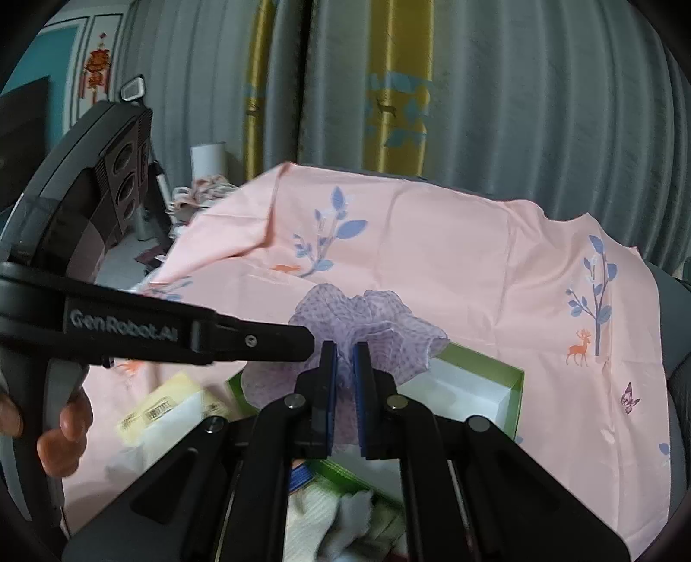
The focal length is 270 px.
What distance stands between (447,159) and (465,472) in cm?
91.5

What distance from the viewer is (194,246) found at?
574mm

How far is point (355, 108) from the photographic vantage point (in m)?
0.836

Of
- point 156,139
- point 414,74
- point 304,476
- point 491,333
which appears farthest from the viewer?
point 156,139

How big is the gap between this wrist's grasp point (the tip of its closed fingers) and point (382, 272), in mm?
390

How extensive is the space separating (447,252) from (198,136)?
4.452 ft

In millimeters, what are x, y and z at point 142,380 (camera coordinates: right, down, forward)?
(-276, 132, 261)

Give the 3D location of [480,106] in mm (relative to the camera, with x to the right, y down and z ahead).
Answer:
(437, -579, 648)

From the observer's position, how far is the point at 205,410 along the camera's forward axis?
0.707ft

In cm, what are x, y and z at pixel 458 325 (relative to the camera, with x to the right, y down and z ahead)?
(19.6, 7.4, 43.2)

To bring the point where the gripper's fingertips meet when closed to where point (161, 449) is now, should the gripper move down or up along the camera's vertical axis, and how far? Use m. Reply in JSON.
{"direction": "down", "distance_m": 0.116}

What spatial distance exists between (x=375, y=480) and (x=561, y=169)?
3.347ft

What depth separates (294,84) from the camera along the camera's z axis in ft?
2.794

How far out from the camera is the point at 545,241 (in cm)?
40.1

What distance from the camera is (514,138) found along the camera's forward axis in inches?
25.57

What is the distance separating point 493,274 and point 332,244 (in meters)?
0.328

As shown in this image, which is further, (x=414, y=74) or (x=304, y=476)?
(x=414, y=74)

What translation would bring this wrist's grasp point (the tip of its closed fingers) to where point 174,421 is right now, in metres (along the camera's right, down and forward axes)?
(-0.168, 0.098, 0.061)

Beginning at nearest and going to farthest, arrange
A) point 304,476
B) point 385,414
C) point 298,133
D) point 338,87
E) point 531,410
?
1. point 385,414
2. point 304,476
3. point 531,410
4. point 338,87
5. point 298,133

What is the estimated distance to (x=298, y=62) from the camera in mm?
806

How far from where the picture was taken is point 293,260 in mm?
579

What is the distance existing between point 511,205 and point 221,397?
2.005ft

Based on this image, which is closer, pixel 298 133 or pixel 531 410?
pixel 531 410

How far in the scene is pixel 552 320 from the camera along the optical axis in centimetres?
37.6

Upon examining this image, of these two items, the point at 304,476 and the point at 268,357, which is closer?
the point at 268,357

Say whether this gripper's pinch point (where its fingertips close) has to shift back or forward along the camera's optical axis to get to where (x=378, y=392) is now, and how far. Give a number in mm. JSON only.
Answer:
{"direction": "back", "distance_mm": 45}

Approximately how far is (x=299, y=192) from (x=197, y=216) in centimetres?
28.2
